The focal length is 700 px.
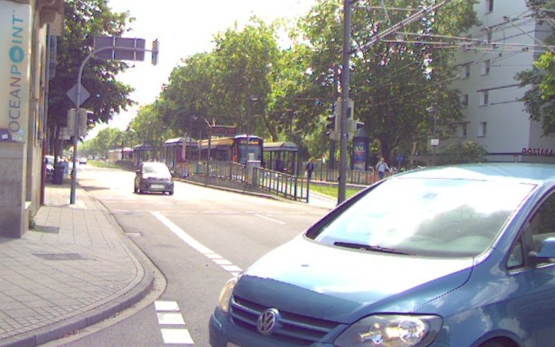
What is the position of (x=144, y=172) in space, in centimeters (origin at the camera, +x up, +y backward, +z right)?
(7, -3245, -628)

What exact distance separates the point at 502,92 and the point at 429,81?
6.74 meters

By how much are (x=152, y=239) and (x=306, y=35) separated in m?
68.5

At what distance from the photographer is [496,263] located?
4351 millimetres

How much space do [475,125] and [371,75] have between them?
1164 cm

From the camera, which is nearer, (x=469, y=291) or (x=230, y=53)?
(x=469, y=291)

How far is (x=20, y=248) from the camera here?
983cm

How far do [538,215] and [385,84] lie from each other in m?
63.3

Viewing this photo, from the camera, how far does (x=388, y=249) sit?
4.70 metres

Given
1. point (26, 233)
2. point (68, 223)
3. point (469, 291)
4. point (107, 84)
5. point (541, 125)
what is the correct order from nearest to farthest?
point (469, 291) → point (26, 233) → point (68, 223) → point (107, 84) → point (541, 125)

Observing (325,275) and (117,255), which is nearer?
(325,275)

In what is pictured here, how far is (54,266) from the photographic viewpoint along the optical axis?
867 centimetres

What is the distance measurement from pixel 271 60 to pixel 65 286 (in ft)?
239

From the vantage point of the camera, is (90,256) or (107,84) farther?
(107,84)

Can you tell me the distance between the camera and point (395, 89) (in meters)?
66.0

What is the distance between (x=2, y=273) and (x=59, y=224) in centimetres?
609

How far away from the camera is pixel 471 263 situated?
171 inches

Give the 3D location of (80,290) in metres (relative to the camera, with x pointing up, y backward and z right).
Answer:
(-1.22, -7.35, -2.13)

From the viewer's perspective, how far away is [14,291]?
22.9 ft

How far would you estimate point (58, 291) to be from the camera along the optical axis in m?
7.11

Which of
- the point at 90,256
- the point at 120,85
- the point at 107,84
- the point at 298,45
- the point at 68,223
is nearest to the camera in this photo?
the point at 90,256

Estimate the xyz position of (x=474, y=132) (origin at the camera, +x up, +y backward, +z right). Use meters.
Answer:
(3.69, -70.83, 17.92)

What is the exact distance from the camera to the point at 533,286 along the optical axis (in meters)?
4.35
